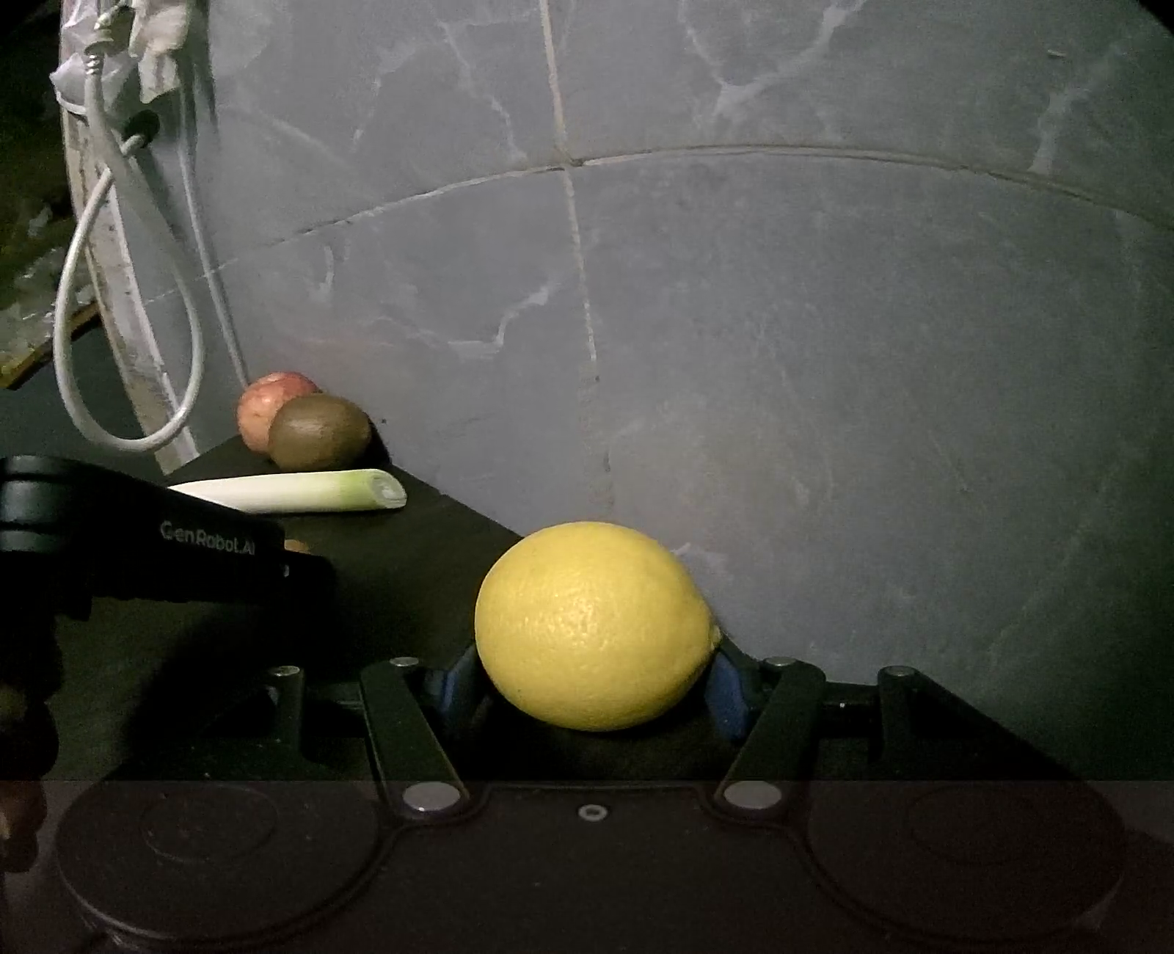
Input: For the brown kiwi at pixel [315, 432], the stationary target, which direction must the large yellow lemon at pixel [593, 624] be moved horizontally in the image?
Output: left
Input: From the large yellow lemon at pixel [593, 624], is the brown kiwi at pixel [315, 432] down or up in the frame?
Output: up
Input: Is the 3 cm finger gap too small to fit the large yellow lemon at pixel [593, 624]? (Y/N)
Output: Y
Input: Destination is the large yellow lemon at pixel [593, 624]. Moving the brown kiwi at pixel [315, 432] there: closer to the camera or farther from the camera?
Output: closer
